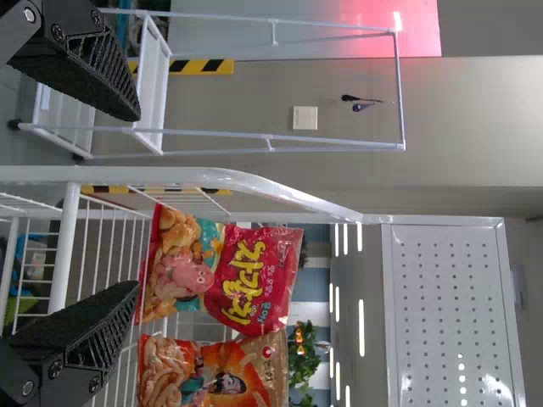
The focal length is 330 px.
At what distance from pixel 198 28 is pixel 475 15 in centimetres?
156.5

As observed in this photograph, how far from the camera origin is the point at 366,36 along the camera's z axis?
5.076ft

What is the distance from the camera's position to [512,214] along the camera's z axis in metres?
2.043

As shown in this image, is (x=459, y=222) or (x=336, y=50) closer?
(x=459, y=222)

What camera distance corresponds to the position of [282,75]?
66.45 inches

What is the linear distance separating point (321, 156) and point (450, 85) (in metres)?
0.724

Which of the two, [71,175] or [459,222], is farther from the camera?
[459,222]

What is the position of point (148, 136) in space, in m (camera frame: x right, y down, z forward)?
(-0.529, -0.279, 1.443)

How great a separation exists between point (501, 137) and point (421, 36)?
0.645 meters

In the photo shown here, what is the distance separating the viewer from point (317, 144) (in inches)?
60.68

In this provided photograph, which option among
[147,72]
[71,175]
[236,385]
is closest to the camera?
[71,175]

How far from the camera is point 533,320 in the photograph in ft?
6.800

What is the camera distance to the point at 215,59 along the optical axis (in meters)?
1.725

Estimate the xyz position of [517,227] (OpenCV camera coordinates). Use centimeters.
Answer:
(165.4, 18.4, 220.9)

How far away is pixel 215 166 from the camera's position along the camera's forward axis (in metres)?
1.611

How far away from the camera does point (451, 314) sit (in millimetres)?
492

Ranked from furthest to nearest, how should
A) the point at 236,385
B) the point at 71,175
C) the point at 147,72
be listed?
the point at 147,72 > the point at 236,385 > the point at 71,175

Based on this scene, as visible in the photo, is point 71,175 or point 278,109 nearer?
point 71,175

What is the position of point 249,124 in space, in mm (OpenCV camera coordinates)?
(-108, -375, 1643)

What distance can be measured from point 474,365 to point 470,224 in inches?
8.16

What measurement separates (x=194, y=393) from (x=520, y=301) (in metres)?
2.498

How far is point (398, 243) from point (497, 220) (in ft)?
0.530

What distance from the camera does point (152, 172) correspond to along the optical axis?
0.297 meters
